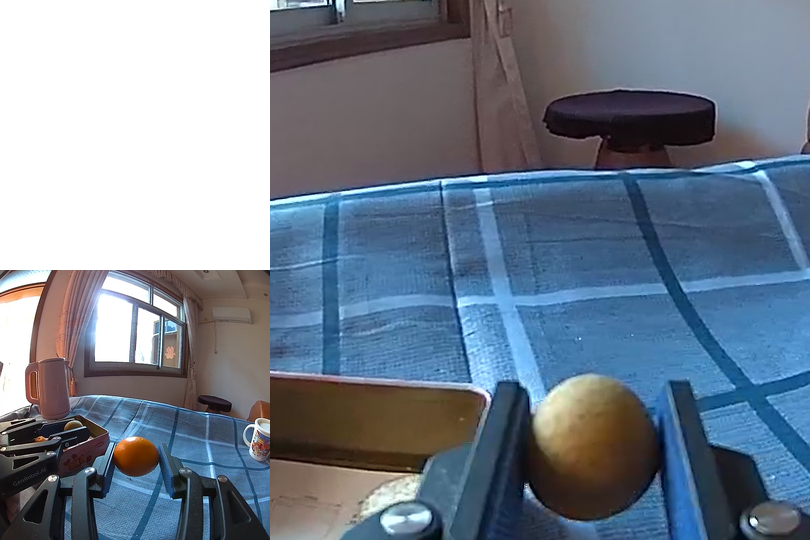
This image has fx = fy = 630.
For this image, determine the depth of the small round tan fruit @ (x=592, y=447). Reply in plain English. 4.0 inches.
So is the stool @ (x=629, y=118) further from the camera than 36 inches, would you say? Yes.
What is the Euclidean distance between the spot at (x=293, y=291) and the stool @ (x=629, y=118)? Reply in plain English. My estimate is 69.6 inches.
Let me know the depth of the open metal tin @ (x=325, y=398). Reply in plain English. Approximately 9.6 inches.
What's the depth of the spot at (x=293, y=291) in this frame? Reply in plain English. Its depth is about 14.2 inches.
